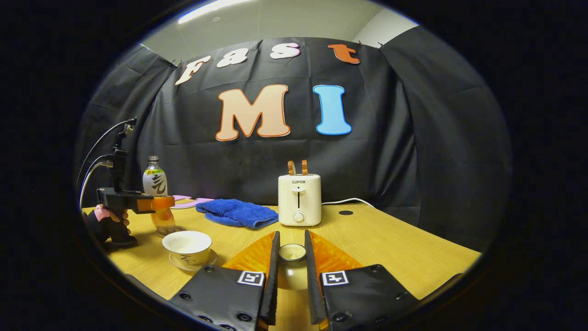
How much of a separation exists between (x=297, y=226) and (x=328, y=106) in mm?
604

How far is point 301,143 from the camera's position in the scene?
66.2cm

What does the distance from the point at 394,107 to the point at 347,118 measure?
0.988ft

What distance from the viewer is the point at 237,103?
2.132 ft

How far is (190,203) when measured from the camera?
615 mm

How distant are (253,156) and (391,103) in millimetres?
792

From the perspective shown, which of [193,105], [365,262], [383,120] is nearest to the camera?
[365,262]

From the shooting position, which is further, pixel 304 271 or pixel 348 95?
pixel 348 95

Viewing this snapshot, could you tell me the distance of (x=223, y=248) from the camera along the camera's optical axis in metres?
0.26

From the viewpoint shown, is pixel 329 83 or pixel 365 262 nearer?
pixel 365 262

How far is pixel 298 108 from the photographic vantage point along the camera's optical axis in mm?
649

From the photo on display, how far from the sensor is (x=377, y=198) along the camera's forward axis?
24.56 inches

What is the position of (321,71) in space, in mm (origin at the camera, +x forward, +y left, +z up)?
(634, -151, 604)

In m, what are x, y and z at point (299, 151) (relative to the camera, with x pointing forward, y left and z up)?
(0.668, -0.025, 0.088)

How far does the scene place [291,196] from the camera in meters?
0.41

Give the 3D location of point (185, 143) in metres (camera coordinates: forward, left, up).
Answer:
(0.720, 0.673, 0.181)

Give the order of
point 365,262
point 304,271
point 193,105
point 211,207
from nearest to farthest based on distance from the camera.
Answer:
point 304,271, point 365,262, point 211,207, point 193,105

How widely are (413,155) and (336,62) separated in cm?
73.1

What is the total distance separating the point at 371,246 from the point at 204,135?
913 millimetres

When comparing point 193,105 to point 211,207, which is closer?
point 211,207

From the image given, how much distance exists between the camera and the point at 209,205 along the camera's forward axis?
0.50 m

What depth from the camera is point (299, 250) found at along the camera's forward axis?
11.5cm

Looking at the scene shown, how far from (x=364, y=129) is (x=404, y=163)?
0.28m
